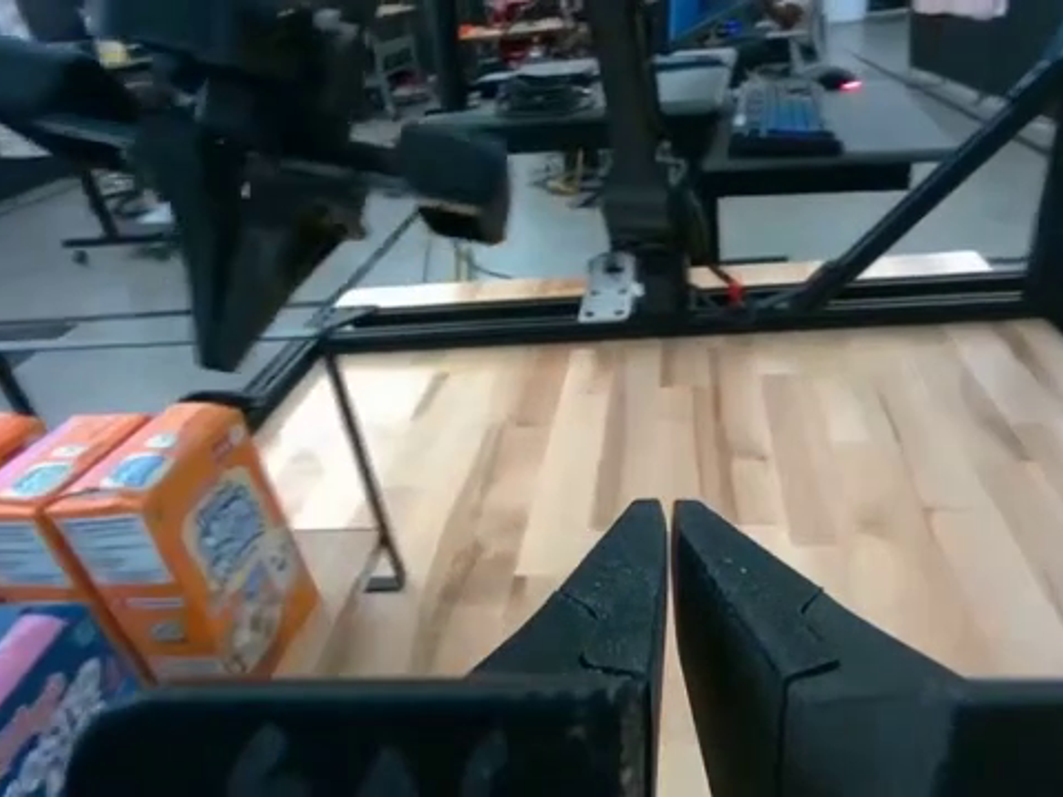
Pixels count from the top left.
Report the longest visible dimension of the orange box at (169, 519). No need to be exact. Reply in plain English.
Roughly 13 centimeters at its longest.
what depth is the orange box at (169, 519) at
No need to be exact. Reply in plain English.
29 centimeters from the camera.
